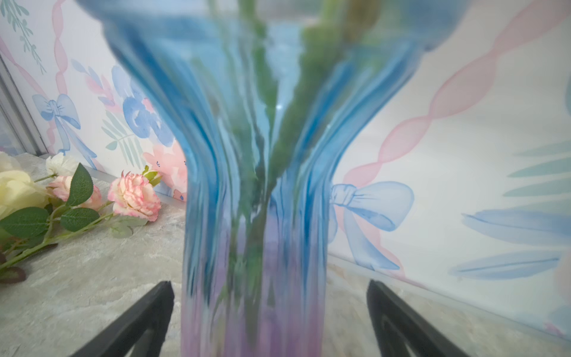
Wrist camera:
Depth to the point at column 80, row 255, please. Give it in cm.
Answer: 24 cm
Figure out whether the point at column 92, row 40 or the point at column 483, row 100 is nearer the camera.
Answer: the point at column 483, row 100
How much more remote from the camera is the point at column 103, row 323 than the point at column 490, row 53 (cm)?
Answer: 3 cm
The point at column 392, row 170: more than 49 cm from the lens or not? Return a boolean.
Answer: false
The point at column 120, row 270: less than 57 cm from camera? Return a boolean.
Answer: true
